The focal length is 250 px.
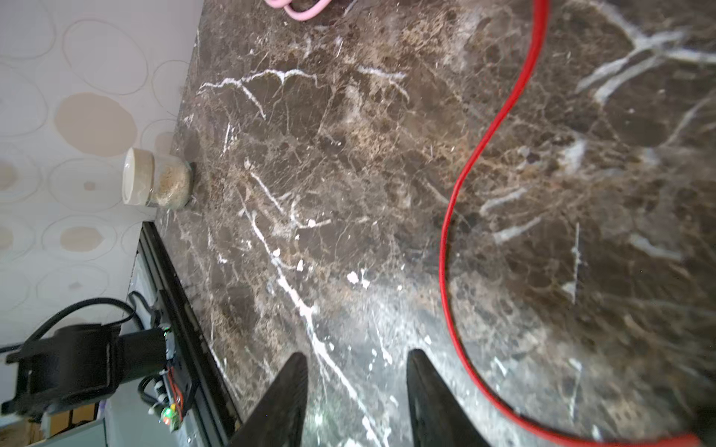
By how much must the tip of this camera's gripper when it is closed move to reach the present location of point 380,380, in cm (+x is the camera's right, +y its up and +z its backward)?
(1.7, -5.4, -8.1)

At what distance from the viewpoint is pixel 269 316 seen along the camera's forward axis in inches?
10.20

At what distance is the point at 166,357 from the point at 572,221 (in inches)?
19.75

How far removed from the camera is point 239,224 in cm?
30.9

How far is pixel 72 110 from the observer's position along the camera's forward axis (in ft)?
1.41

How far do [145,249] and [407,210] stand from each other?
24.74 inches

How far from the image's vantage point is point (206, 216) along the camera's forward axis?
14.56 inches

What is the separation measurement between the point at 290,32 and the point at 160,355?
447 mm

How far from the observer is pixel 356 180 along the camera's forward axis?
200 mm

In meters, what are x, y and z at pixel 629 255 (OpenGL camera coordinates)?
(0.115, -0.014, -0.106)

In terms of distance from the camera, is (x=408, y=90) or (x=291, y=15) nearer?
(x=408, y=90)

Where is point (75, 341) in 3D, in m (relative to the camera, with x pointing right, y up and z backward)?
(-0.345, -0.138, -0.306)

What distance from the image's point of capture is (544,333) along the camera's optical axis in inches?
4.79

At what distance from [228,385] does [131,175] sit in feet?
0.99

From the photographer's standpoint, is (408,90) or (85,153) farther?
(85,153)

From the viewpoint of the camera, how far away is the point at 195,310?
37.2 centimetres

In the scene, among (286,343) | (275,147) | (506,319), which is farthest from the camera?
(275,147)

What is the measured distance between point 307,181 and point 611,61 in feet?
0.67

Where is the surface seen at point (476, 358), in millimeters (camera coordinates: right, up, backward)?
(66, -72, -139)

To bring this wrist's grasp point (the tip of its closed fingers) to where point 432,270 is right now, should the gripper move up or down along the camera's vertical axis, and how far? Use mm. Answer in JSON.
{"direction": "up", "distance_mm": 21}

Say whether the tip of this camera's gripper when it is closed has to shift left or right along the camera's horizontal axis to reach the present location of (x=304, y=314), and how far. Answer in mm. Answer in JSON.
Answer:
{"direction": "left", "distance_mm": 46}

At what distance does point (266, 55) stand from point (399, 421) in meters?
0.36

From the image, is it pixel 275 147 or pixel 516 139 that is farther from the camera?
pixel 275 147

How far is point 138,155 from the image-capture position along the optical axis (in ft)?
1.17

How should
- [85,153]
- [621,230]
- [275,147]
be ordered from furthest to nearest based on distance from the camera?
[85,153] > [275,147] > [621,230]

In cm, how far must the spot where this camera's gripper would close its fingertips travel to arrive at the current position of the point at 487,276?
8.8

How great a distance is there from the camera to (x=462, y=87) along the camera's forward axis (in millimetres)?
153
